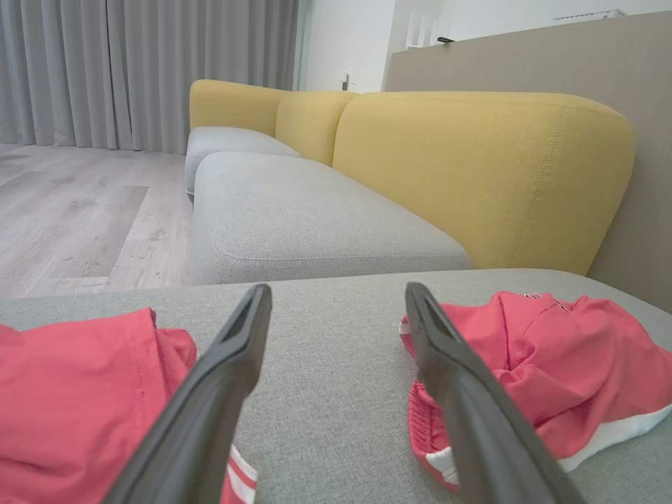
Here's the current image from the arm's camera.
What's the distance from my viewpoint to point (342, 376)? 10.1 inches
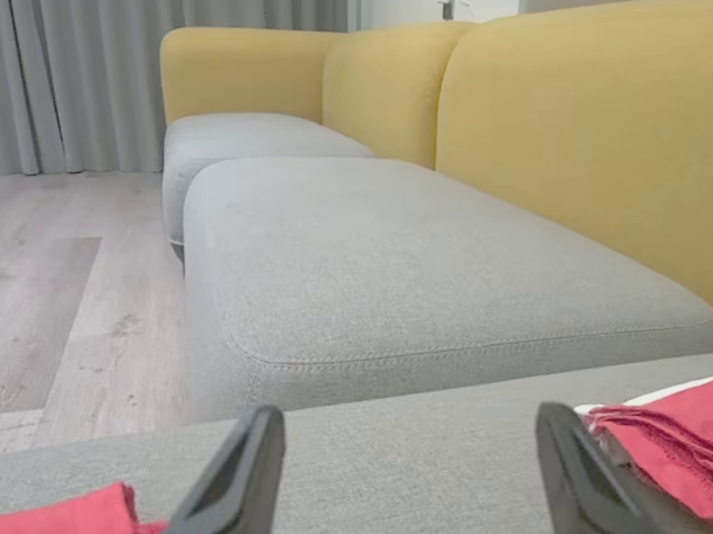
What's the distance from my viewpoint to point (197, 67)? 105.3 inches
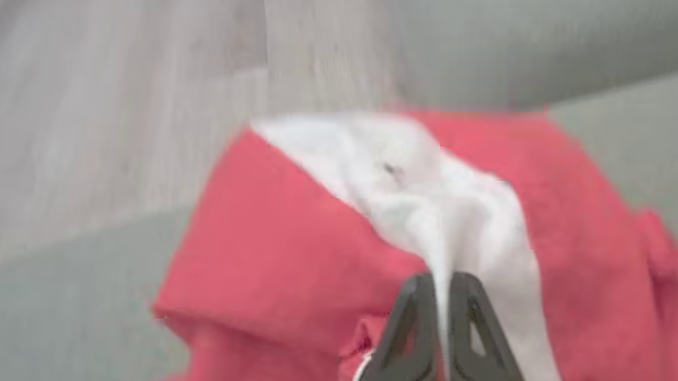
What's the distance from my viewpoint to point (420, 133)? 5.6 inches
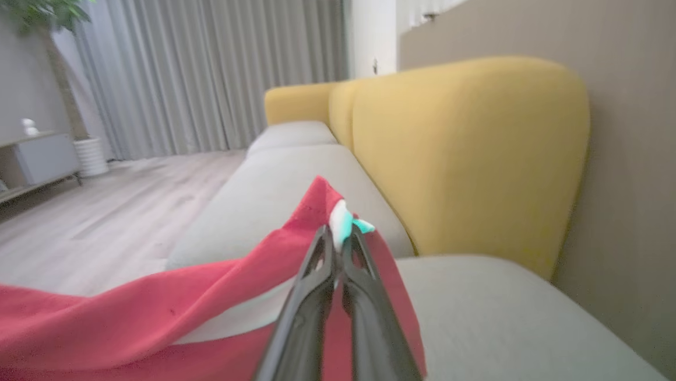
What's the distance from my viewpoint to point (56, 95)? 102.9 inches
